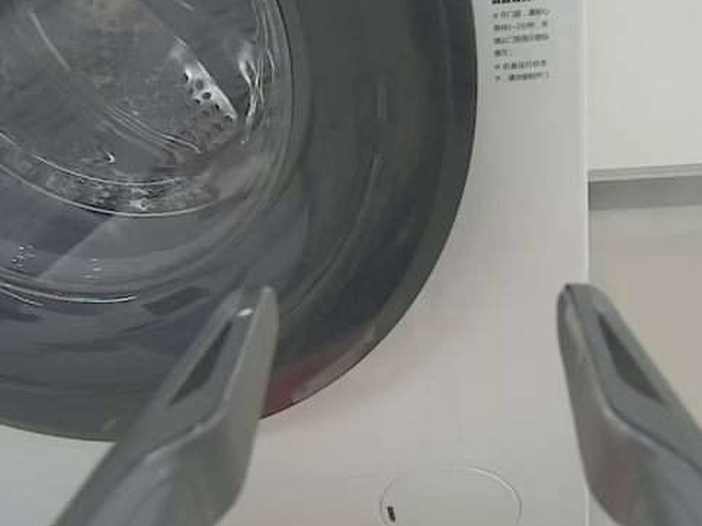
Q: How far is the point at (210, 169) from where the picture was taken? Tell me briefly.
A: 46.9 centimeters.
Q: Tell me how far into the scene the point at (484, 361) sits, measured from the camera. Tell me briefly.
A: It's about 48.4 centimeters away.
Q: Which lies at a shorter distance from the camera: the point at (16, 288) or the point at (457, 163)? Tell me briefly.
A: It looks like the point at (457, 163) is nearer.
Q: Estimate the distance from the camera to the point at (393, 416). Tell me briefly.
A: I'd estimate 51.8 centimeters.
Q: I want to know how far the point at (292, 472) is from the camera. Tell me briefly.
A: Somewhere near 55.8 centimeters.
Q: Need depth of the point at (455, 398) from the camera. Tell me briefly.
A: Roughly 50.4 centimeters from the viewpoint.
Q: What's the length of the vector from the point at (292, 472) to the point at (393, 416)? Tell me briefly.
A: That's roughly 9.9 centimeters.
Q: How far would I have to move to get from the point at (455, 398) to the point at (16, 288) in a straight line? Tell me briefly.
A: I'd say 30.6 centimeters.
